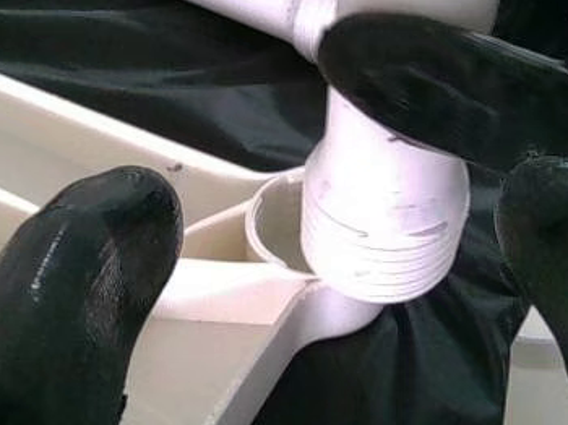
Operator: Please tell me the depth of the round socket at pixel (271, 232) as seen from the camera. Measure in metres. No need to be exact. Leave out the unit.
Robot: 0.21
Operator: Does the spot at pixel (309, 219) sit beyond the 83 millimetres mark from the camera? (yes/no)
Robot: Yes.
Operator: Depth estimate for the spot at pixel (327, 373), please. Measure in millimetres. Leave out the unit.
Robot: 214
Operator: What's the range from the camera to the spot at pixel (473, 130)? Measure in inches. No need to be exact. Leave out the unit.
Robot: 5
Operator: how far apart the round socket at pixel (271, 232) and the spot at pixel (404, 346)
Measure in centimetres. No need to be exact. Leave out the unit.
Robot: 6
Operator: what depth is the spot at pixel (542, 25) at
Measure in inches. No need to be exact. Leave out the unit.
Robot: 7
